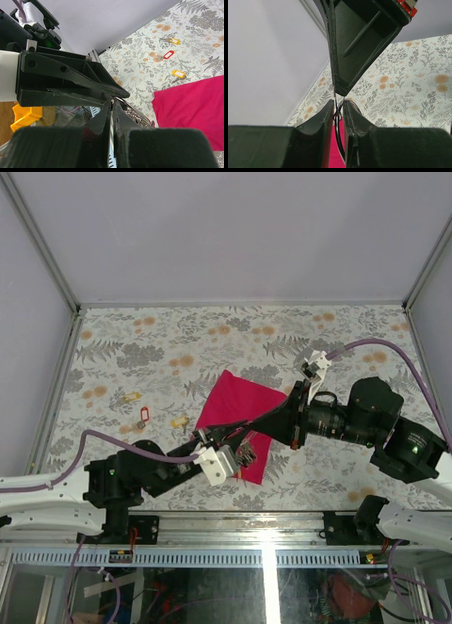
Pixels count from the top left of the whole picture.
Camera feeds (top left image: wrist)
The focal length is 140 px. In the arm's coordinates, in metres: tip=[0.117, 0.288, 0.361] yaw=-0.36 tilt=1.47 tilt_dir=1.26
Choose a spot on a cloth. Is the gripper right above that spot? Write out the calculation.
Cloth: at (190, 105)
Going straight down, the gripper lands at: (165, 149)
Offset right in the picture: about 0.103 m
Offset up in the picture: about 0.117 m
Picture right, in the arm's axes = (cos(yaw), sin(yaw)) = (cos(-0.36), sin(-0.36)) = (0.936, -0.352)
Picture up, in the arm's axes = (-sin(yaw), cos(yaw)) = (0.352, 0.936)
Move = offset right * picture right + offset up * picture up = 0.103 * (0.936, -0.352) + 0.117 * (0.352, 0.936) = (0.138, 0.073) m
New position = tip + move = (0.117, 0.288) + (0.138, 0.073) = (0.255, 0.361) m
Distance to move = sqrt(0.138^2 + 0.073^2) = 0.156 m
Lined up (within 0.02 m)? 0.156 >= 0.02, so no
